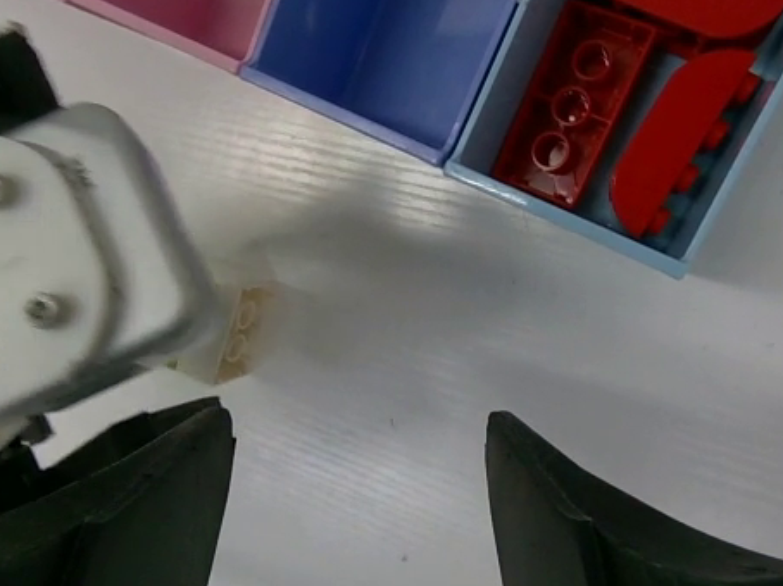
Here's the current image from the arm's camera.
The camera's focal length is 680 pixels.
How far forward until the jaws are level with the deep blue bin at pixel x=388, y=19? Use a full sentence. Along the tool axis, the deep blue bin at pixel x=388, y=19 sits beyond the tool tip by 18.9 cm.
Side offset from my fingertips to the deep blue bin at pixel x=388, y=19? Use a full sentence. The lateral move that lines the hand up with the deep blue bin at pixel x=388, y=19 is 0.7 cm right.
